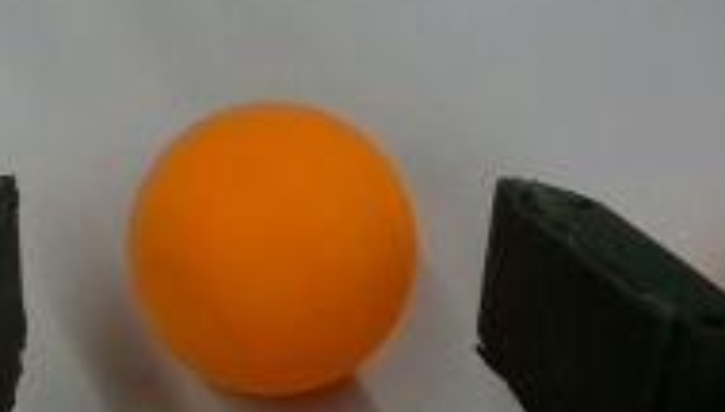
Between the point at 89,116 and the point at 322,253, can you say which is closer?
the point at 322,253

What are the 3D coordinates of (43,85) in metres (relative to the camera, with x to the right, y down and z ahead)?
(-0.055, -0.021, 0.136)

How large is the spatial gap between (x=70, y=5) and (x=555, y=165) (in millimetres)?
91

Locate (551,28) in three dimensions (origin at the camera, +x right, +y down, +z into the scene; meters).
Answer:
(0.035, -0.034, 0.169)

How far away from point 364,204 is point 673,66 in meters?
0.09

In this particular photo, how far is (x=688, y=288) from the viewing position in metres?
0.08

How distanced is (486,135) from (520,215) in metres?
0.06

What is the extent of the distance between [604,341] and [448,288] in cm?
6.0

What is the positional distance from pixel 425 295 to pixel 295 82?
0.04 metres

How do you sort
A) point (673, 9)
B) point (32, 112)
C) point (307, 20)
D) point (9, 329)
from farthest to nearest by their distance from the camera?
point (673, 9), point (307, 20), point (32, 112), point (9, 329)

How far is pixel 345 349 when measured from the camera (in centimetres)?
10.8

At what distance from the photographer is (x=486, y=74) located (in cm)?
16.1

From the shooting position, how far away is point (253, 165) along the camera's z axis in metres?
0.10

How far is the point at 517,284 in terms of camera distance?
9.5cm

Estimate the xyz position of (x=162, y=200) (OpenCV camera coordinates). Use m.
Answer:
(-0.026, -0.001, 0.105)

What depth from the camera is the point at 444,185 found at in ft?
0.49

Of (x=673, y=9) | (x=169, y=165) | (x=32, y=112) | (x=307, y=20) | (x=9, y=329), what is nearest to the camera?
(x=9, y=329)

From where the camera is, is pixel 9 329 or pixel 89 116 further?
pixel 89 116

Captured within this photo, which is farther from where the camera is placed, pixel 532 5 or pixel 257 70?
pixel 532 5

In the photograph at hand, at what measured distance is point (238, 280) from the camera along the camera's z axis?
0.325ft

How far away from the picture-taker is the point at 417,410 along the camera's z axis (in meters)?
0.13

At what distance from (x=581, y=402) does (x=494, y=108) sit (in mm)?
81

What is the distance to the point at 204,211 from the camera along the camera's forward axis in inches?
3.97
